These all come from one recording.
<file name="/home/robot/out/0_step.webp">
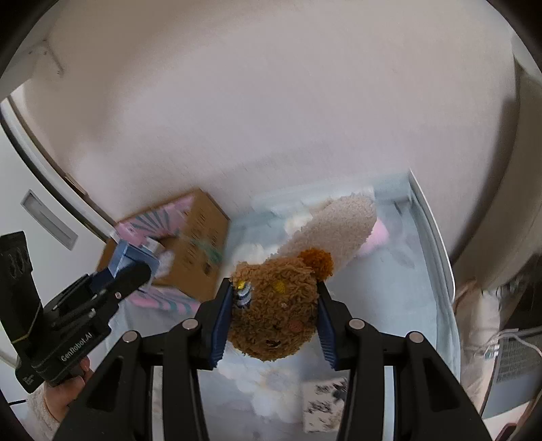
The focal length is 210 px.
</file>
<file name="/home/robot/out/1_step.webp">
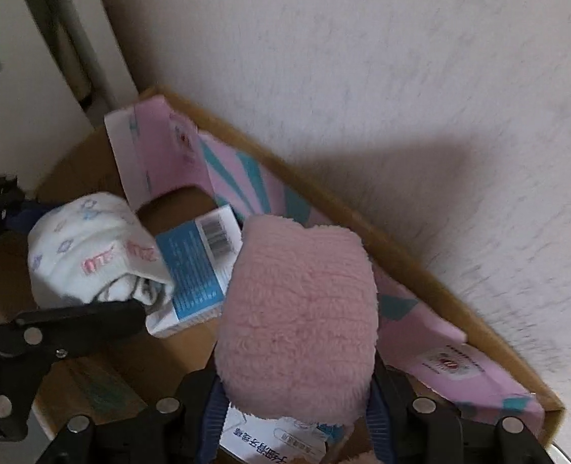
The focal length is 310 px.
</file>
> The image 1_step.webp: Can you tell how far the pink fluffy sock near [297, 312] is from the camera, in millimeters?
About 100 mm from the camera.
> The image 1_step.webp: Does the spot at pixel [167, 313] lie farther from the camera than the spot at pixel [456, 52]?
Yep
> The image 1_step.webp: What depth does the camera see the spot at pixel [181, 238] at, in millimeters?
Around 217 mm.
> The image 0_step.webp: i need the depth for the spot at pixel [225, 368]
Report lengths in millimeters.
It's 221 mm away.
